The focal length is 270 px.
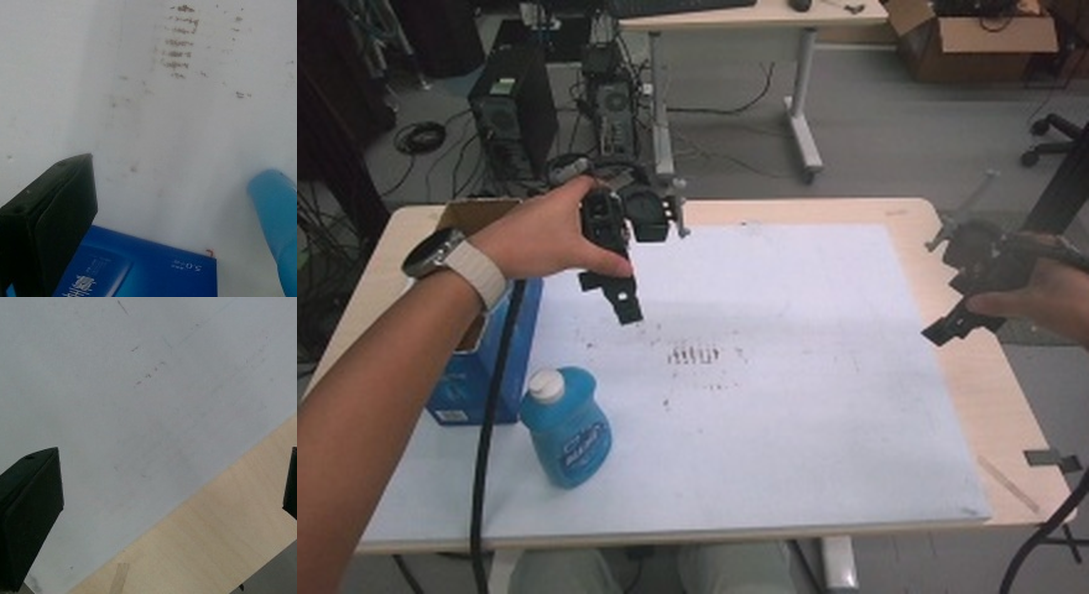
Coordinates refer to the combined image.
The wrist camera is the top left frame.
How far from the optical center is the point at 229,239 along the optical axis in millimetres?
309

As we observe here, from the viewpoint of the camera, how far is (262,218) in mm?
213

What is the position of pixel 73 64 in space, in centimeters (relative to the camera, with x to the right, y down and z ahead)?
(-8.1, -9.2, 30.7)

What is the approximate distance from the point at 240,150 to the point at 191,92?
8.3 centimetres

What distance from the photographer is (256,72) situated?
266 mm

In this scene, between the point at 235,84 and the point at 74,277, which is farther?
the point at 235,84

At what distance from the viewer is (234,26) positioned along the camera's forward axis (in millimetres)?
262

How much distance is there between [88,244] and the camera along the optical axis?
0.302m

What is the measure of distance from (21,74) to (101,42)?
0.330ft

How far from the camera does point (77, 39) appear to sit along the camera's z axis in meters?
0.300

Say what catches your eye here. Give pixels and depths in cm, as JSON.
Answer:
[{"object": "box", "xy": [145, 274], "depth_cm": 27.2}]

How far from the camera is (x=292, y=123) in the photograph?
10.55 inches

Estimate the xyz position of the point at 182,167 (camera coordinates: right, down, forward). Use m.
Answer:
(0.039, 0.022, 0.303)

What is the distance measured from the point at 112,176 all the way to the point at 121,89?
10.1 centimetres

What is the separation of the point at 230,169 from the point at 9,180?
271 millimetres

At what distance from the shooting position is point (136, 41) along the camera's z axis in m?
0.287

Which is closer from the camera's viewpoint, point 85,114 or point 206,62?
point 206,62

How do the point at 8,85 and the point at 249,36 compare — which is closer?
the point at 249,36
